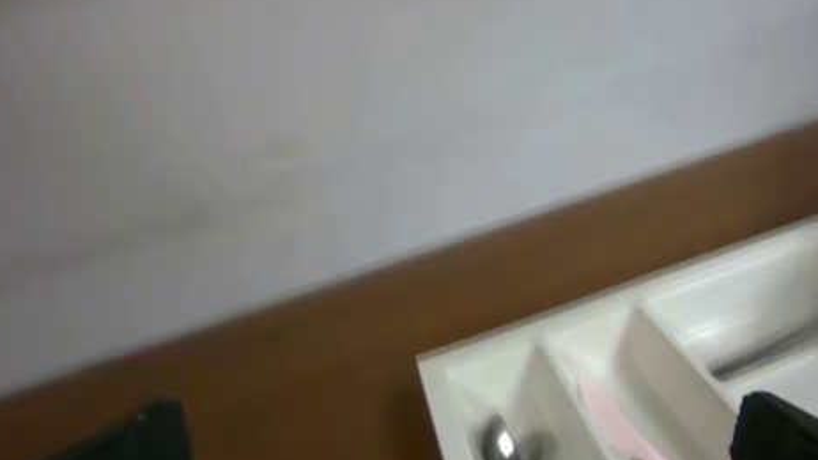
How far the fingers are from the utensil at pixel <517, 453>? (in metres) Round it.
Approximately 0.34 metres.
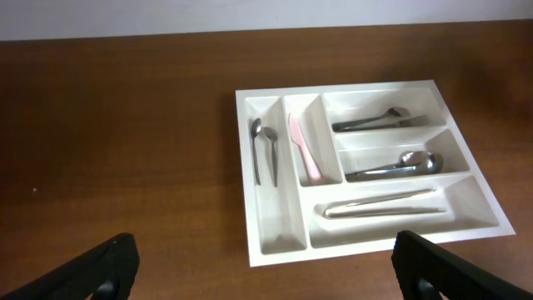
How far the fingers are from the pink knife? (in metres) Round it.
Approximately 0.43 metres.
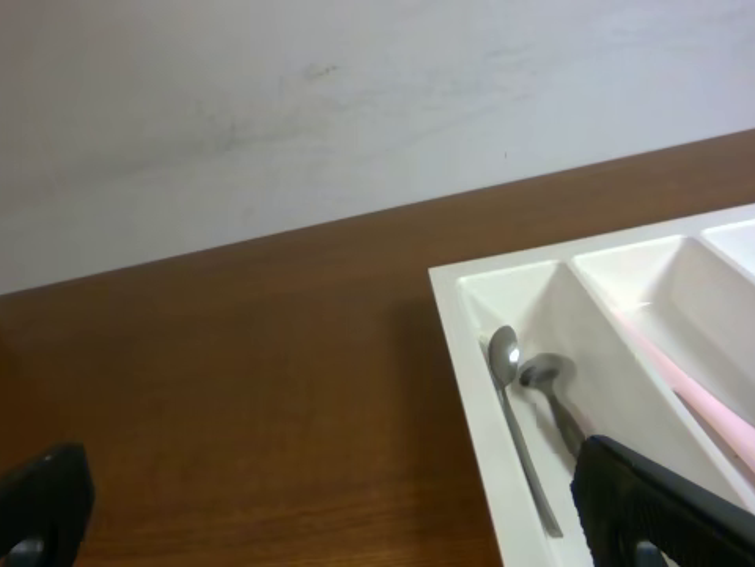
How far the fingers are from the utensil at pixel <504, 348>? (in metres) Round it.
Approximately 0.26 metres.
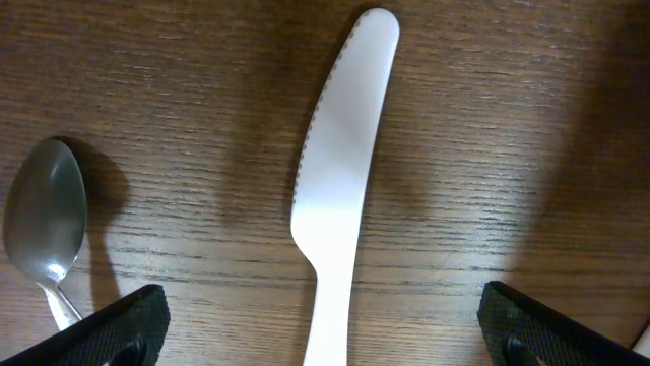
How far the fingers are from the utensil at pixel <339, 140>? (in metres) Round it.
Approximately 0.05 metres.
